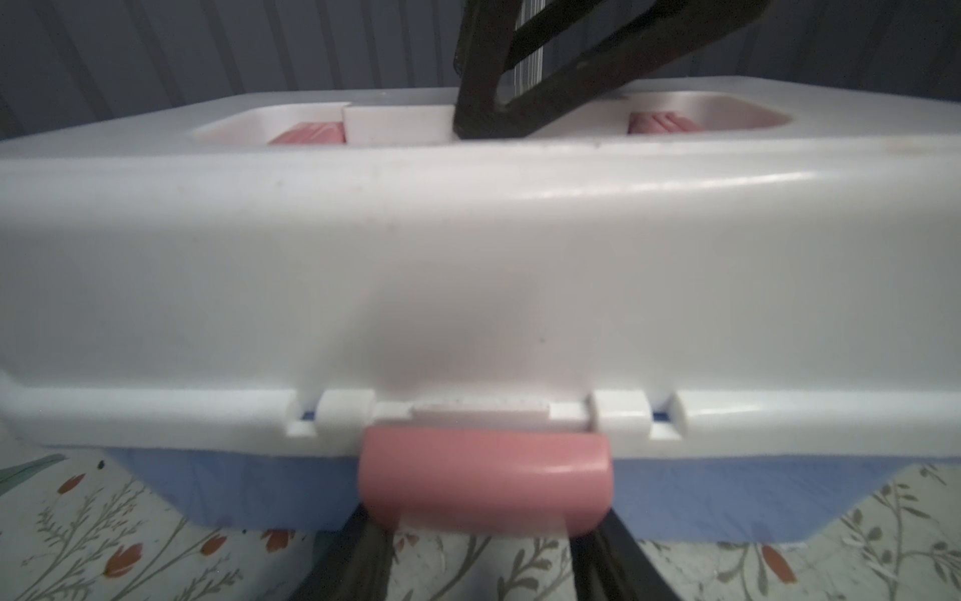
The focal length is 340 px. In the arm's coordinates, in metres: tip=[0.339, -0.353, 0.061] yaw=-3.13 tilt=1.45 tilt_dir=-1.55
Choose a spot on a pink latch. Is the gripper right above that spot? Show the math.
Pink latch: pixel (445, 479)
Going straight down, the gripper lands at: (478, 496)
Error right in the picture ≈ -0.004 m
Error up in the picture ≈ -0.014 m (measured in the arm's xy plane; from this camera angle, the point appears above the landing spot)
Picture right, in the arm's axes = (cos(yaw), sin(yaw)) = (cos(-3.13), sin(-3.13)) = (-1.000, -0.012)
Picture up, in the arm's axes = (-sin(yaw), cos(yaw)) = (0.012, -1.000)
Move = error right * picture right + error up * picture up = -0.004 * (-1.000, -0.012) + (-0.014) * (0.012, -1.000) = (0.004, 0.014) m
Goal = tip + move = (0.339, -0.353) + (0.004, 0.014) = (0.343, -0.339) m
Length of the move = sqrt(0.004^2 + 0.014^2) = 0.015 m
Lined up (within 0.02 m)? 0.015 < 0.02, so yes
